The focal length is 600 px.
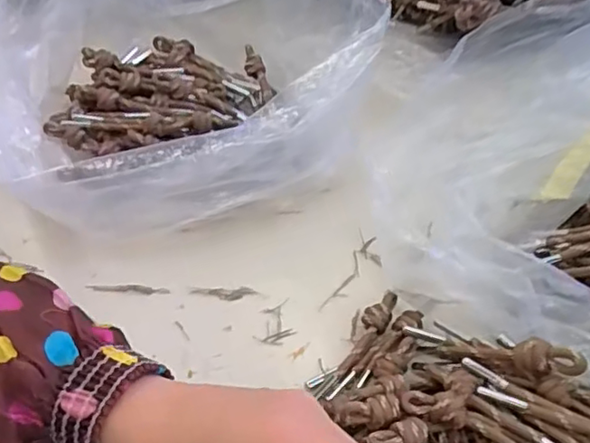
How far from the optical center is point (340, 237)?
423 mm

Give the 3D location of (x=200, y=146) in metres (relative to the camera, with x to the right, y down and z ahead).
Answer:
(-0.060, -0.045, 0.378)

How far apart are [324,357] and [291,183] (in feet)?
0.396

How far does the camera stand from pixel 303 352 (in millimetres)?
352

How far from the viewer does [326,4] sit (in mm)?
517

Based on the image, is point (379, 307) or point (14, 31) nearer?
point (379, 307)

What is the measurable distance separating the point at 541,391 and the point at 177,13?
39.6 cm

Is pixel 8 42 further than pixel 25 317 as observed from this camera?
Yes

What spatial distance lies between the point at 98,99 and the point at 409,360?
0.297 meters

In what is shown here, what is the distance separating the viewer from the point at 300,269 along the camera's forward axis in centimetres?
40.0

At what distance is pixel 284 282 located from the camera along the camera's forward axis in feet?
1.286

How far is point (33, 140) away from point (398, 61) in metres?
0.300

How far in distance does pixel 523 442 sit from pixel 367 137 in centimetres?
25.5

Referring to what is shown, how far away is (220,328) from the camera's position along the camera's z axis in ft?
1.188

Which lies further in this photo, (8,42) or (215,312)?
(8,42)

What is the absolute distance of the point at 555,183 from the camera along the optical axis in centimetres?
40.0

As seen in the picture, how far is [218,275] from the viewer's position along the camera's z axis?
390 mm

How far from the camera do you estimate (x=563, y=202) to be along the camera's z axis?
397 millimetres

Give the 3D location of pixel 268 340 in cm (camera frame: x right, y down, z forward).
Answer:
(-1.6, 7.2, 35.7)

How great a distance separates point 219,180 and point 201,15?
193 millimetres

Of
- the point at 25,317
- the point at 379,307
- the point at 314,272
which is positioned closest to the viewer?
the point at 25,317

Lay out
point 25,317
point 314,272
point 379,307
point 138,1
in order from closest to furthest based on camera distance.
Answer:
1. point 25,317
2. point 379,307
3. point 314,272
4. point 138,1

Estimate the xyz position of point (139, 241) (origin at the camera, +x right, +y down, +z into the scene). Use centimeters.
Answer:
(-10.5, 1.4, 39.8)
